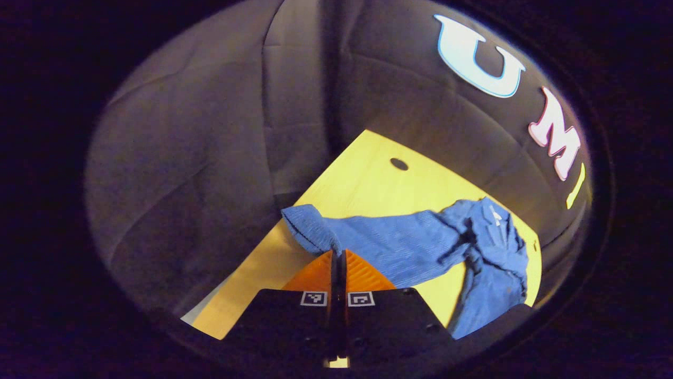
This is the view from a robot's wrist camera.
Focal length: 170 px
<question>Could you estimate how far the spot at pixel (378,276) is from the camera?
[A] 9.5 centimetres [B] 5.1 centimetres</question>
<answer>A</answer>
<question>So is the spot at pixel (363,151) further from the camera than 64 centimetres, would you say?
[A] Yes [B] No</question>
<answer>B</answer>
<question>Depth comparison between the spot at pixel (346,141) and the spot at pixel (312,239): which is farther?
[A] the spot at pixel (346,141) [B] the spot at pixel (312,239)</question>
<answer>A</answer>
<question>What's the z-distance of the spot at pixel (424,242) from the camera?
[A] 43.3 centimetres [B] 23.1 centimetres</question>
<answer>B</answer>
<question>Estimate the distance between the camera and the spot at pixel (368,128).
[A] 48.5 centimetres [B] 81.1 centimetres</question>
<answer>A</answer>
